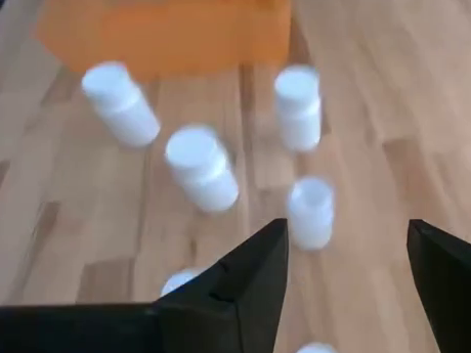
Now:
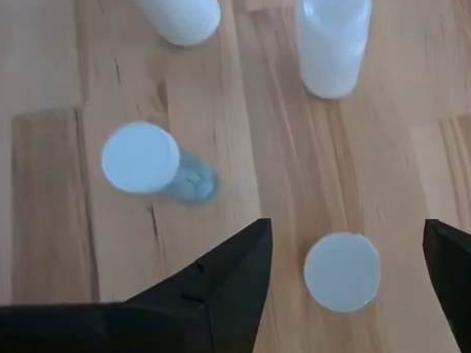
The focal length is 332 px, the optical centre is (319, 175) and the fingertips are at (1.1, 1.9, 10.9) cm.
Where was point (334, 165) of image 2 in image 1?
[314, 299]
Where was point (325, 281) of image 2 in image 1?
out of view
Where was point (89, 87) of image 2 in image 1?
[142, 244]
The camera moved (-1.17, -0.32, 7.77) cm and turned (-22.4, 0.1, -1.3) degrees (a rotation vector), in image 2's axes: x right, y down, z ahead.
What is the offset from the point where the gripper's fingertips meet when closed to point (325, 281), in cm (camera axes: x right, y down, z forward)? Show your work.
Same point in image 1: out of view, so can't triangulate
Depth by eye ≈ 11.1 cm
Right of the camera = (x − centre x) × depth ÷ focal length = (325 − 319) × 11.1 ÷ 332 = 0.2 cm
Down from the camera = (y − centre y) × depth ÷ focal length = (281 − 175) × 11.1 ÷ 332 = 3.5 cm
From the fingertips = (right, down, depth) − fingertips = (0.2, 3.5, 11.1) − (1.1, 1.9, 10.9) = (-0.9, 1.6, 0.2) cm
Between the fingers? maybe
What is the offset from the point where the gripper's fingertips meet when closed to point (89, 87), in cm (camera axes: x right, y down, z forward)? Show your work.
Same point in image 1: (142, 244)
Lens distortion: small
Without the rotation = (142, 244) rotated by (22.4, -0.1, 1.3) degrees = (141, 108)
Parallax in x = 141 − 89 = 52 px
Pixels from centre = 141 − 319 = -178 px
Depth = (focal length × move right − pixels from centre × move ahead) ÷ parallax = (332 × (-1.17) − (-178) × 7.77) ÷ 52 = (-388.44 − (-1383.06)) ÷ 52 = 994.62 ÷ 52 = 19.1 cm
Right of the camera ≈ -13.4 cm
Down from the camera ≈ -5.1 cm
From the fingertips = (right, down, depth) − fingertips = (-13.4, -5.1, 19.1) − (1.1, 1.9, 10.9) = (-14.5, -7.0, 8.2) cm
Between the fingers? no
